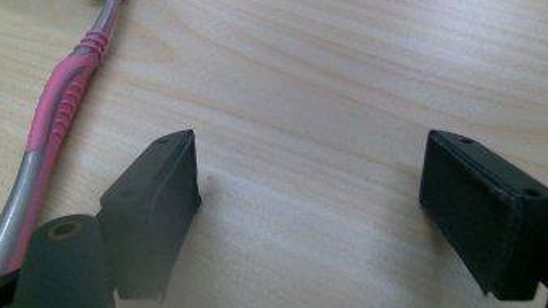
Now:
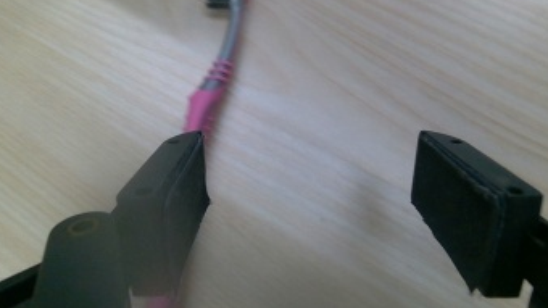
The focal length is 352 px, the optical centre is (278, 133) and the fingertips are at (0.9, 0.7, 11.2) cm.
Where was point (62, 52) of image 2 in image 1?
out of view
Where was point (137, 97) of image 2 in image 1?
[4, 82]
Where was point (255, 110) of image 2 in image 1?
[134, 80]
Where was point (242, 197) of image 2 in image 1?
[113, 165]
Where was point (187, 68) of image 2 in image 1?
[65, 50]
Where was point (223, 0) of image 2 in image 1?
out of view
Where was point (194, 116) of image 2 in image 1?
[52, 82]
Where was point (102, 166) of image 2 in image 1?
out of view
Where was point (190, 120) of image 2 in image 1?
[49, 84]
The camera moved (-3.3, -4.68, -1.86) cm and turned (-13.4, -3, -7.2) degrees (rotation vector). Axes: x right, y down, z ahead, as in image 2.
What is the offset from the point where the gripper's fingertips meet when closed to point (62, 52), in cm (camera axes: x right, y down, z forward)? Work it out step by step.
In image 1: out of view, so can't triangulate
Depth by eye ≈ 15.2 cm
Right of the camera = (x - centre x) × depth / focal length = (62 - 278) × 15.2 / 352 = -9.3 cm
Down from the camera = (y - centre y) × depth / focal length = (52 - 133) × 15.2 / 352 = -3.5 cm
From the fingertips = (right, down, depth) - fingertips = (-9.3, -3.5, 15.2) - (0.9, 0.7, 11.2) = (-10.2, -4.2, 4.0) cm
Between the fingers? no
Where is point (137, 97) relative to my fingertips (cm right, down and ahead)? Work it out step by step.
In image 1: (4, 82)
Lens distortion: small
Corrected for the turn = (4, 82) rotated by (13.4, 3, 7.2) degrees = (27, -38)
Shift in y = -38 - 97 = -135 px
Pixels from centre = -38 - 133 = -171 px
Depth = (focal length × move down - pixels from centre × move ahead) / shift = (352 × (-4.68) - (-171) × (-1.86)) / (-135) = (-1647.36 - 318.06) / (-135) = -1965.42 / (-135) = 14.6 cm
Right of the camera = (x - centre x) × depth / focal length = (137 - 278) × 14.6 / 352 = -5.8 cm
Down from the camera = (y - centre y) × depth / focal length = (97 - 133) × 14.6 / 352 = -1.5 cm
From the fingertips = (right, down, depth) - fingertips = (-5.8, -1.5, 14.6) - (0.9, 0.7, 11.2) = (-6.7, -2.2, 3.4) cm
Between the fingers? no
